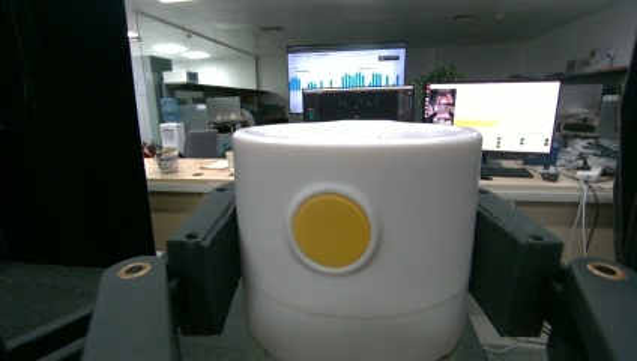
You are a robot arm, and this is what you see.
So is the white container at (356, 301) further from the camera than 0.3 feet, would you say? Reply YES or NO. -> NO
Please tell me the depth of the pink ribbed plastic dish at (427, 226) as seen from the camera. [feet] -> Pink ribbed plastic dish not found
